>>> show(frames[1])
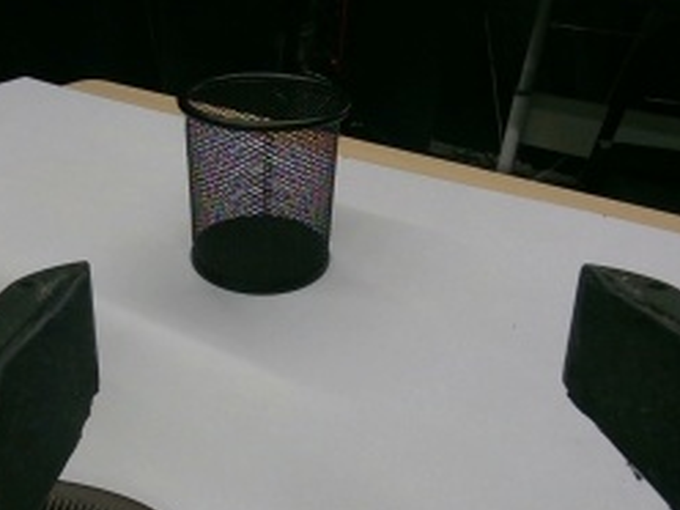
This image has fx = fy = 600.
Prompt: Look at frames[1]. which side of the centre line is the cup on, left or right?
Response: Left

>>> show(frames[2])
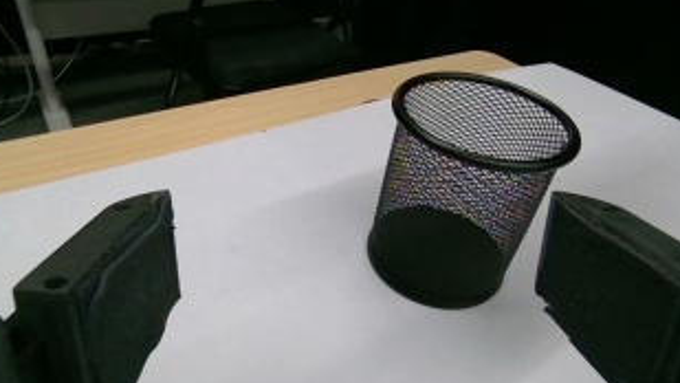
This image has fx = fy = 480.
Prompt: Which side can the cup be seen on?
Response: Right

